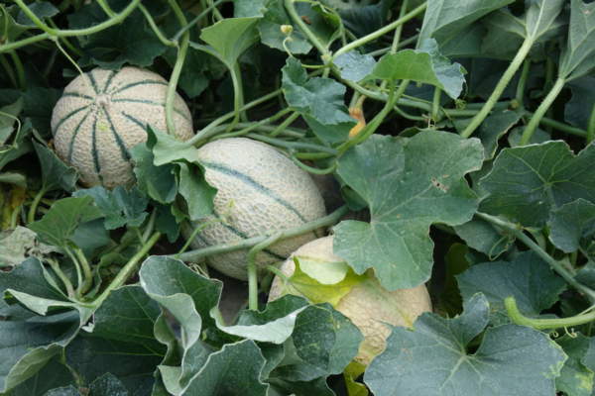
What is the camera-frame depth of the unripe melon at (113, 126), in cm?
64.5
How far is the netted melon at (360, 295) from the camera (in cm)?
63.0
